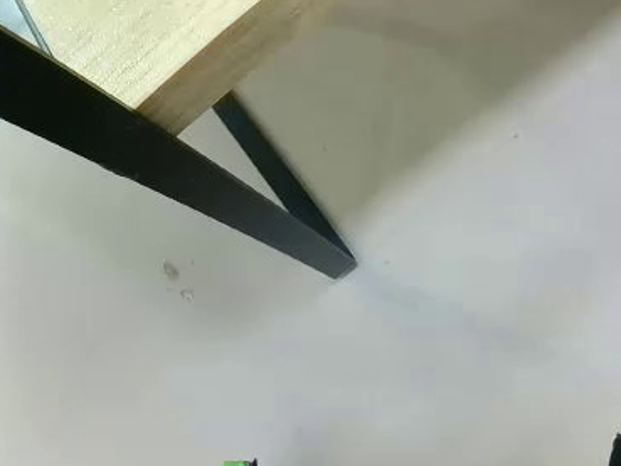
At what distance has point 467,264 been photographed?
0.743 ft

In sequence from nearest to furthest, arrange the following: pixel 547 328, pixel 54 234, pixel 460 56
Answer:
pixel 547 328 → pixel 460 56 → pixel 54 234

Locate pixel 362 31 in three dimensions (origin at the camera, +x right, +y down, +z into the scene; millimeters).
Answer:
(23, -88, 255)

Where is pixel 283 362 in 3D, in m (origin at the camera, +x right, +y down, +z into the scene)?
(-0.010, 0.051, 0.236)

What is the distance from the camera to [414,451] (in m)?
0.218

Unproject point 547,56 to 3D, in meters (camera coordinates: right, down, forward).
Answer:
(0.098, -0.074, 0.234)

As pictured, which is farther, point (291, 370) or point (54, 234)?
point (54, 234)

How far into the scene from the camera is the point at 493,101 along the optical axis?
9.32 inches

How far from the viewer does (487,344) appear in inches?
8.62

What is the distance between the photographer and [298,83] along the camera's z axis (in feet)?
0.844

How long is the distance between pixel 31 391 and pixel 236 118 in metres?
0.160

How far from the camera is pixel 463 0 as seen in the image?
0.804ft

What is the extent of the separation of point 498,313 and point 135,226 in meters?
0.159

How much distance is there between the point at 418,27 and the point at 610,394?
0.545ft

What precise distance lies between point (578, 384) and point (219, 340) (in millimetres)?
143

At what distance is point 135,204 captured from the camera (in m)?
0.266

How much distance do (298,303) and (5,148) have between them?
18.1cm

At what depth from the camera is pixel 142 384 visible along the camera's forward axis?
0.818 ft

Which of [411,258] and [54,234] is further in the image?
[54,234]

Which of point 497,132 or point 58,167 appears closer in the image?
point 497,132

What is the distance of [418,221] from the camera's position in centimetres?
23.5

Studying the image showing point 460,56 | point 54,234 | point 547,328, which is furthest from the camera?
point 54,234

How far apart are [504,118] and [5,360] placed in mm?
254
